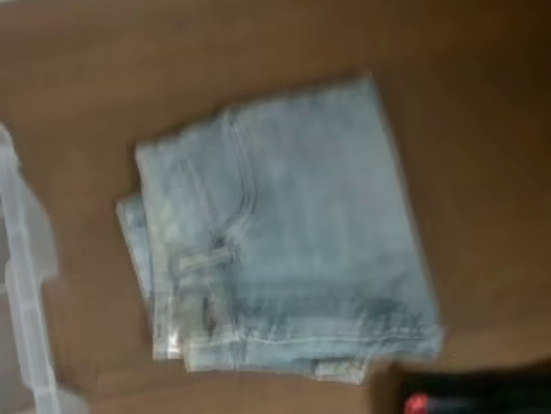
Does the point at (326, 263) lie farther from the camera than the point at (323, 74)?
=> no
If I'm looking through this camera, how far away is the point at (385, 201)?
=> 47.1 centimetres
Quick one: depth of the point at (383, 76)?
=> 55.2 centimetres
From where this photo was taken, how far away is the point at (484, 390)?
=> 46.2 centimetres
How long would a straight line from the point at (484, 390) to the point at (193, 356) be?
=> 23.5 centimetres
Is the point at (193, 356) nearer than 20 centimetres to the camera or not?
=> no
